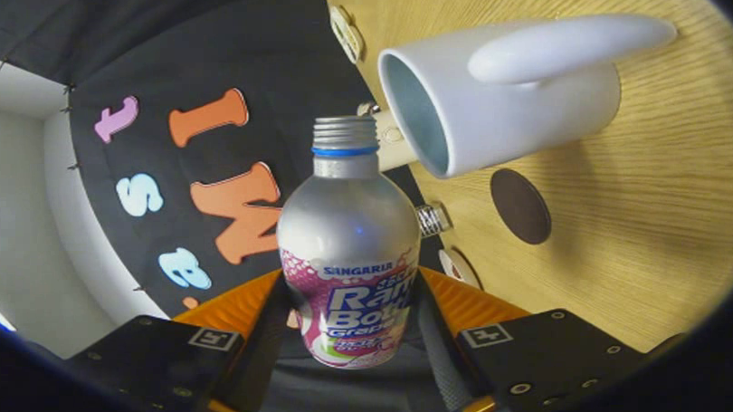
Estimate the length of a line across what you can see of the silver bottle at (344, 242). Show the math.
True size ≈ 5.6 cm
Edge pixels: (278, 242), (419, 242)
Size in pixels = 419 − 278 = 141 px
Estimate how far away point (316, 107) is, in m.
0.786
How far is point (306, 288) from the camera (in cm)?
10.9
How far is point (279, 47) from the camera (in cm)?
74.4
